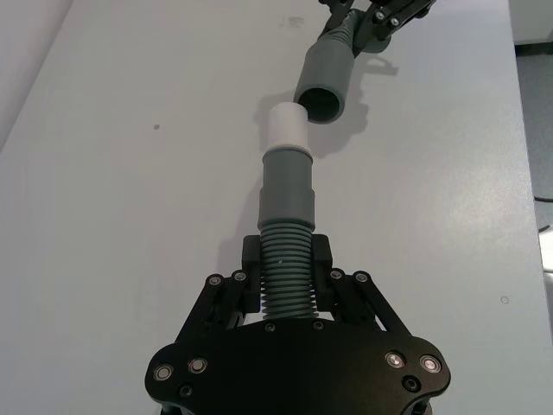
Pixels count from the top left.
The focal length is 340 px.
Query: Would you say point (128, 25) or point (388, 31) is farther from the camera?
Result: Point (128, 25)
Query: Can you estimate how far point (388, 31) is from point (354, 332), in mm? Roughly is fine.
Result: 192 mm
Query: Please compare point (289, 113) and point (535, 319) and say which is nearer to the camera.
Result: Point (289, 113)
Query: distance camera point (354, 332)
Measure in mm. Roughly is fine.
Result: 110 mm
